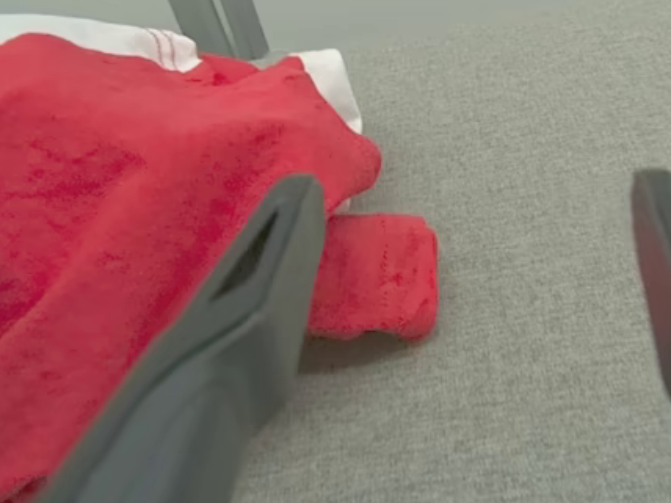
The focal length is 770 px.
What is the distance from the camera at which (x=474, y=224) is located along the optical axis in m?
0.274

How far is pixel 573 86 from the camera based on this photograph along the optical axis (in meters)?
0.329

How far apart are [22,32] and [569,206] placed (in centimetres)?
19.0

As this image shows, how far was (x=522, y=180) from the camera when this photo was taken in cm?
28.7

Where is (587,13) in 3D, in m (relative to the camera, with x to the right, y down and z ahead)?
(0.138, -0.130, 0.398)

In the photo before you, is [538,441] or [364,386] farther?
[364,386]

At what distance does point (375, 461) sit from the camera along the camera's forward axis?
21.8cm

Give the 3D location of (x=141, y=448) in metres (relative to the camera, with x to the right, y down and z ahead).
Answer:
(-0.017, 0.017, 0.074)

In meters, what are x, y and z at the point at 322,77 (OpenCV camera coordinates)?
(-0.005, -0.063, 0.279)

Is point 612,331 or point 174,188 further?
point 612,331

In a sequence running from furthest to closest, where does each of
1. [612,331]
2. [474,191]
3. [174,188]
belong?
[474,191] > [612,331] > [174,188]

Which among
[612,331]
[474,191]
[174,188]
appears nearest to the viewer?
[174,188]

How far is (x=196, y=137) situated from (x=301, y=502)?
0.099 metres

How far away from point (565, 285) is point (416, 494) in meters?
0.080

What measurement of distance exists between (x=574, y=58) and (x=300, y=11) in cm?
43.3

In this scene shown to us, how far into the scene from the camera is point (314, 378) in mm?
244

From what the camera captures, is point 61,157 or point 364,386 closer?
point 61,157

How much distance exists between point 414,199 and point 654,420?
12.4 centimetres

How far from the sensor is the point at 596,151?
289 millimetres

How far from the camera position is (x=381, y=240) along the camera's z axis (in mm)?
245

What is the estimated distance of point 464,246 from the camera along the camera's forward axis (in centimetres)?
26.8

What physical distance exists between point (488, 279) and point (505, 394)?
1.76 inches

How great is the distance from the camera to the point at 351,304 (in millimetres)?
227
